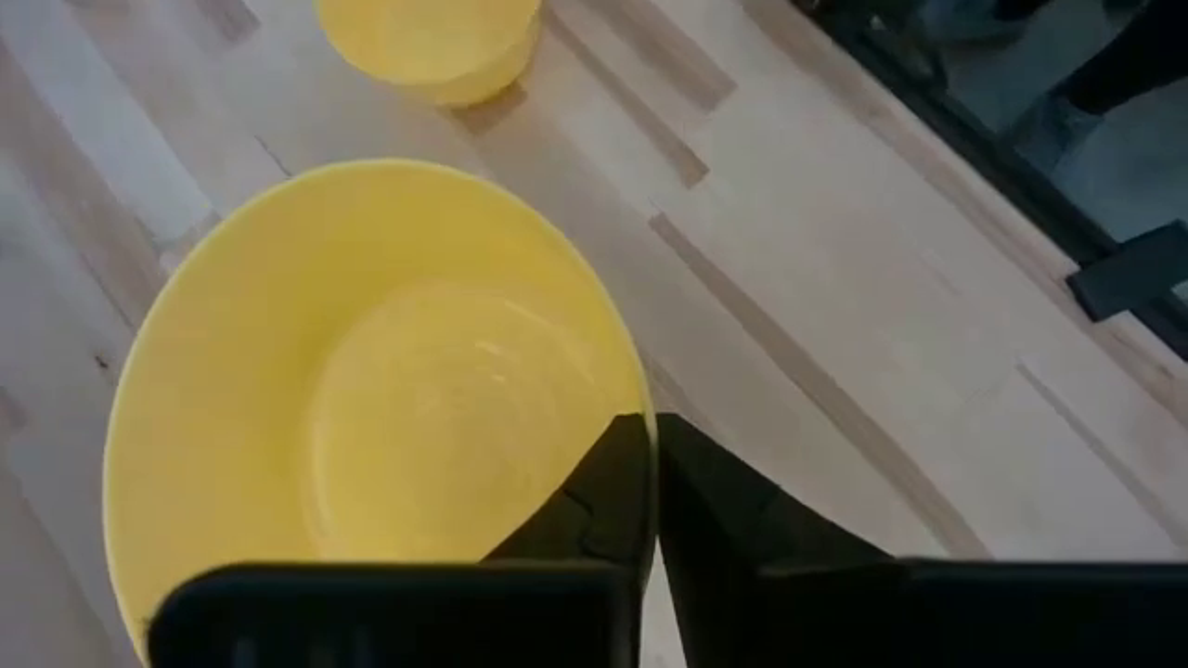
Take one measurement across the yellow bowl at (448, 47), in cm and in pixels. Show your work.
Real size ≈ 9.7 cm
Opposite edges: (340, 52), (531, 52)
Apparent size = 531 - 340 = 191 px
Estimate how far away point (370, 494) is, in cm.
16.5
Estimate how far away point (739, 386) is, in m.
0.30
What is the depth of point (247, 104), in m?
0.35
